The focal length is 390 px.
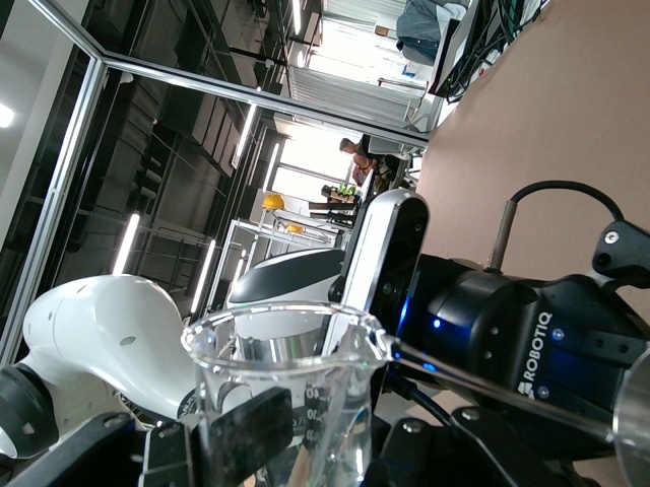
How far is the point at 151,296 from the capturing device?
1.180 ft

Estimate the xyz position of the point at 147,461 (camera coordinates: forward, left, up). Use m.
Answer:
(0.088, 0.041, -0.049)

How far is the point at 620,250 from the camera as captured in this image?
0.12m

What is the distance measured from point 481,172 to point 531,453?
72.1 centimetres

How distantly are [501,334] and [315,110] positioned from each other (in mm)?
1280

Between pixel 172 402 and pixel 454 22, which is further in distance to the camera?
pixel 454 22

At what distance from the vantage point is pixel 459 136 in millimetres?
959

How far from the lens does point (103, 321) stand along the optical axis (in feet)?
1.10

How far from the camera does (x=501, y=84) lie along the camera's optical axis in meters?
0.77

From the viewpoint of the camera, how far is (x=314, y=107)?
132.7 centimetres

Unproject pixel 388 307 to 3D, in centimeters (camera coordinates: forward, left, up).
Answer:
(16.0, -2.5, -2.6)

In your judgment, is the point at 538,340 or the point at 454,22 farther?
the point at 454,22

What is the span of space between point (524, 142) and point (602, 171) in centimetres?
21.4

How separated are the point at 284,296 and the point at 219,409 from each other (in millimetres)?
120

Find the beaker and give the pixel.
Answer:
(283, 375)

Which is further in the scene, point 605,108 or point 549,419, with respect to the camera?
point 605,108

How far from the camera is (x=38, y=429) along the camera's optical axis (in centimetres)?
41.0

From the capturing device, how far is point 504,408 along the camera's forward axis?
14.4cm
